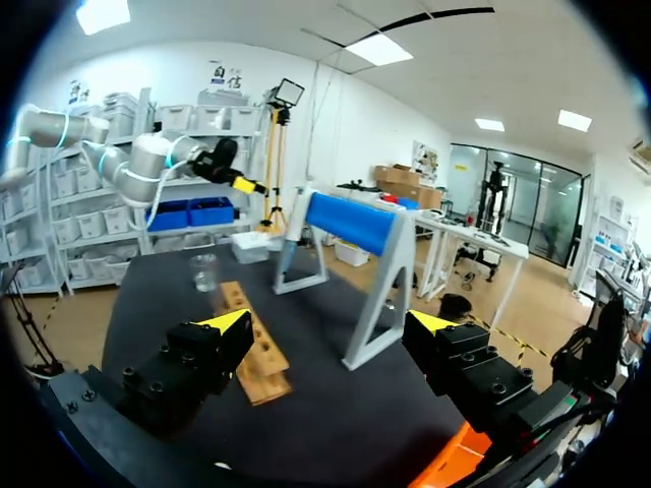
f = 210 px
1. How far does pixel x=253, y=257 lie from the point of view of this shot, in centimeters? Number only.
68.7
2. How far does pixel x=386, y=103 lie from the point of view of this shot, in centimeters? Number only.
319.2
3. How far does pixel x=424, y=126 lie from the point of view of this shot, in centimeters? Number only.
402.1
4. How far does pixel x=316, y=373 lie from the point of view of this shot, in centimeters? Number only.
31.7
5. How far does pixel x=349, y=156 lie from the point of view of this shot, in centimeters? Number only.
310.7
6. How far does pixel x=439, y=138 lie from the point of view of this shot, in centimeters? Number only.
452.0
